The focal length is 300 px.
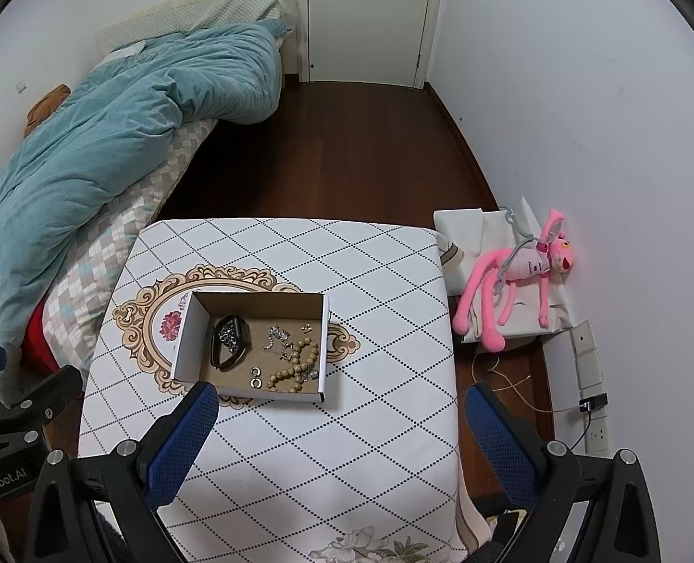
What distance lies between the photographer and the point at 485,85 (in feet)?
3.39

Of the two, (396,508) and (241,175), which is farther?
(241,175)

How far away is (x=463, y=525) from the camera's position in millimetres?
282

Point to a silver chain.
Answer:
(277, 339)

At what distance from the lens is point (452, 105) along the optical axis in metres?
1.48

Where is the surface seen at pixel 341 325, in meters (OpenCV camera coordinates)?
(-0.007, 0.061, 0.408)

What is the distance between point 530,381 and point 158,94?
4.361ft

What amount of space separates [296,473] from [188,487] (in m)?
0.15

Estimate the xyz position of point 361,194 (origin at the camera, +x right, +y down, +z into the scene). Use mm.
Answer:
(62, -366, 1202)

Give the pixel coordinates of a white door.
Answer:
(367,22)

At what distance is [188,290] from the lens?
422 millimetres

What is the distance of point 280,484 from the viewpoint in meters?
0.29

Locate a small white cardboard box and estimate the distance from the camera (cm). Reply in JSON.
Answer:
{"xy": [184, 339], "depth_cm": 31.9}

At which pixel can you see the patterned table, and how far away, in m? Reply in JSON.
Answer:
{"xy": [343, 454], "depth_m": 0.317}

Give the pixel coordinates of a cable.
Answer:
(588, 406)

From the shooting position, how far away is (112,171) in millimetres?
423

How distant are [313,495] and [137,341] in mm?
342

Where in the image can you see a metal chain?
(229,341)

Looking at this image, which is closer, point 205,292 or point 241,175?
point 205,292

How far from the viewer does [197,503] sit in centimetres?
26.2

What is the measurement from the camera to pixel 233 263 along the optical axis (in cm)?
45.2

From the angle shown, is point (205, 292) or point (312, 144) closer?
point (205, 292)

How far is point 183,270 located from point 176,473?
44.2cm
